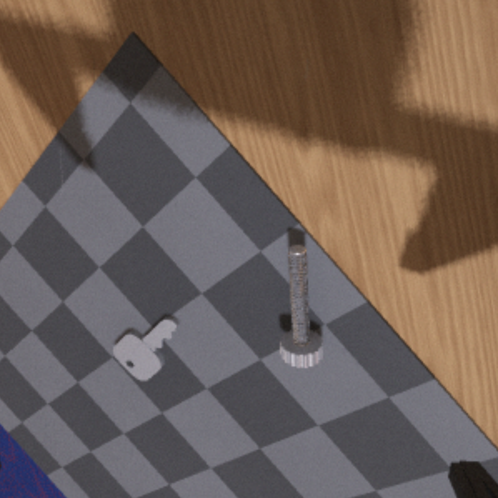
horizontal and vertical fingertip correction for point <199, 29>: left: 0 inches / up: 3 inches
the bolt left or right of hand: right
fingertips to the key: 4 inches
